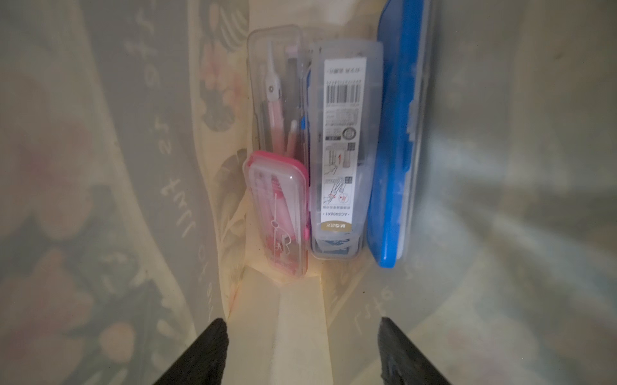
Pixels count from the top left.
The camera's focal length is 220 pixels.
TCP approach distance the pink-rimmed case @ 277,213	11.8 cm
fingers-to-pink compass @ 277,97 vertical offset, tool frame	Up by 8.0 cm
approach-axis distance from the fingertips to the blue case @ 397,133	7.0 cm
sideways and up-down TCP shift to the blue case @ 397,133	Right by 5.7 cm / up by 6.5 cm
